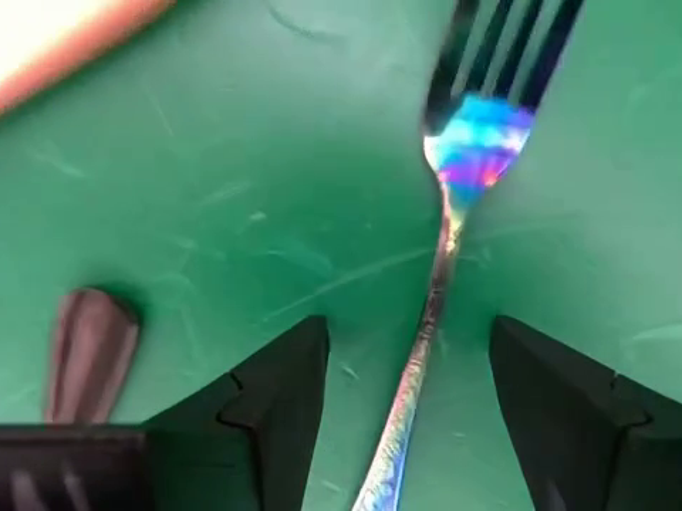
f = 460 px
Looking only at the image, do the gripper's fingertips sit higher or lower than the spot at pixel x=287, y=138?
Lower.
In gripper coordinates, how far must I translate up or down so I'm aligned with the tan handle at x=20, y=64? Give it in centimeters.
6.0 cm up.
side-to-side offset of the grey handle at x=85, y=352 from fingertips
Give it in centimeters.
7.7 cm left.
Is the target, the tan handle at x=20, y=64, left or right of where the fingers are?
Left.
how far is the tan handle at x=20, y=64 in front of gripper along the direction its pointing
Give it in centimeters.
About 0.6 cm.
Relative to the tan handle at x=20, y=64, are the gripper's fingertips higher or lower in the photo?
Lower.
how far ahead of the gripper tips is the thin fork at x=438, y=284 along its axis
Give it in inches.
About 0.2 in.
